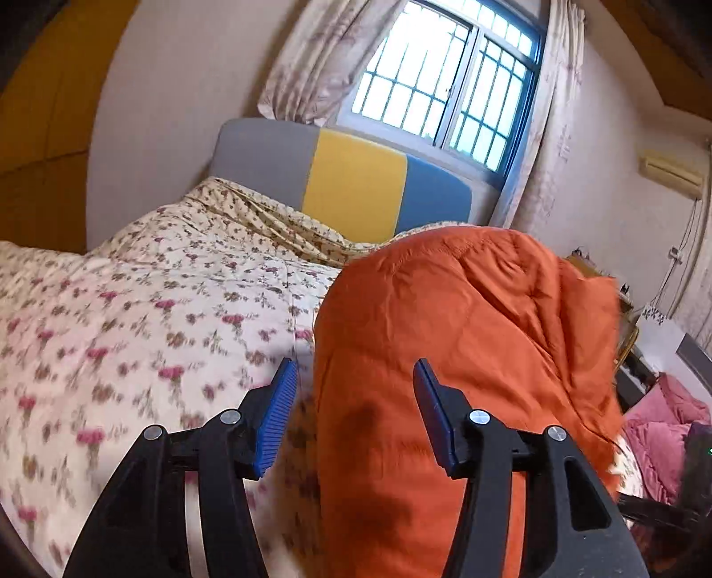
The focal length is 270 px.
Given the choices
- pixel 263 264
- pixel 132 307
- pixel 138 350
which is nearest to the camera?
pixel 138 350

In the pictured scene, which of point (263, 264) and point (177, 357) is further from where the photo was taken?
point (263, 264)

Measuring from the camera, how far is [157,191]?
1.07m

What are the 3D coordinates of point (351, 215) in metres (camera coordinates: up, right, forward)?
(0.309, -0.015, 1.011)

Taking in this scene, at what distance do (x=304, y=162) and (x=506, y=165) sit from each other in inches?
53.13

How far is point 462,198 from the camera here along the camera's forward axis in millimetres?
1181

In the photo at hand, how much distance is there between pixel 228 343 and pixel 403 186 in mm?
978

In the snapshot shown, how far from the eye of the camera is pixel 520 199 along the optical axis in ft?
4.17

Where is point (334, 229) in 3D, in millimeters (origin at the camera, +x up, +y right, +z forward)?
(252, -78, 1001)

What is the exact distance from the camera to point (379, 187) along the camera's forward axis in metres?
1.02

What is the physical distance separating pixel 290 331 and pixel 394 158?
3.091ft

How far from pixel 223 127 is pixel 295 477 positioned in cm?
110.4

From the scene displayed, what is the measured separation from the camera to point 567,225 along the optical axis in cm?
163.2

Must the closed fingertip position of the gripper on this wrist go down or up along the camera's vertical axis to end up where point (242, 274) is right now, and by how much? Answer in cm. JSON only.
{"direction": "up", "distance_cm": 8.5}

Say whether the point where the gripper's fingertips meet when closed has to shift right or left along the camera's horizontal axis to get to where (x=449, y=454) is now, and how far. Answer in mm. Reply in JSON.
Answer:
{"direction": "right", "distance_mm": 25}

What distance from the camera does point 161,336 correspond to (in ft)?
0.86

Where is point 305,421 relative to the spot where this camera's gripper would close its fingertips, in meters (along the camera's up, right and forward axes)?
(-0.089, -0.050, 0.119)

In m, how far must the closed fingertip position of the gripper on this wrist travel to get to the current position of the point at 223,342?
0.24

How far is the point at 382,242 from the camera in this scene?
1074 millimetres

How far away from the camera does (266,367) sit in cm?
29.9

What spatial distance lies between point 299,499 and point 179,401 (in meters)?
0.14

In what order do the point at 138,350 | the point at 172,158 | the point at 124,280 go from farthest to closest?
the point at 172,158
the point at 124,280
the point at 138,350

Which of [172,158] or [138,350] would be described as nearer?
[138,350]

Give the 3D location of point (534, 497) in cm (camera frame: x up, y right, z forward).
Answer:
(-5.6, 5.0, 4.8)

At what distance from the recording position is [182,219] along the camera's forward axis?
62.9 cm

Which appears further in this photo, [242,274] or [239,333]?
[242,274]

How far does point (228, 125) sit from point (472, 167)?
1324 mm
